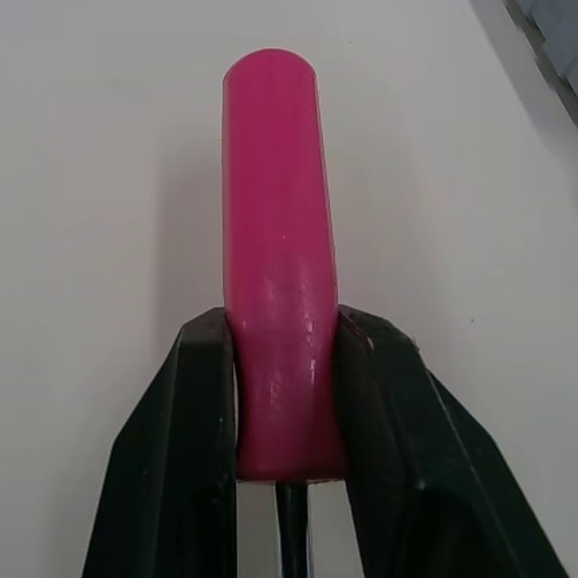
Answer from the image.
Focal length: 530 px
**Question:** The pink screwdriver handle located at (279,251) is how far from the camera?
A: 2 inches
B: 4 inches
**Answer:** B: 4 inches

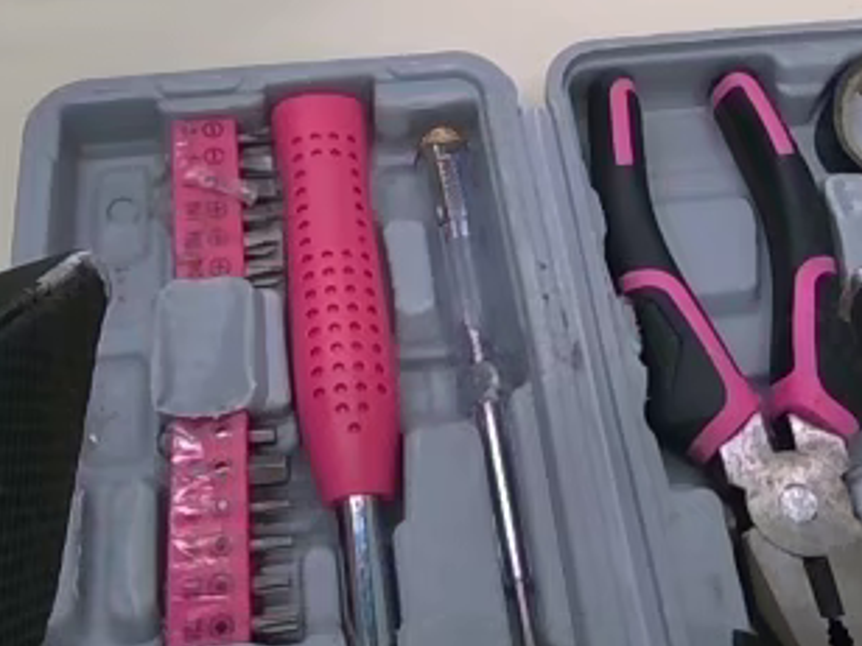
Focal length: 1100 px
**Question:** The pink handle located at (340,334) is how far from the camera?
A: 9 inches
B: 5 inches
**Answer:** A: 9 inches

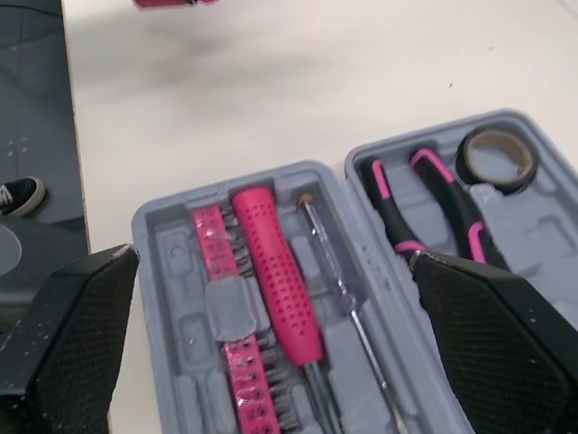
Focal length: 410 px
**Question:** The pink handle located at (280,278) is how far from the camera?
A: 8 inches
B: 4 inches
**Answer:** A: 8 inches

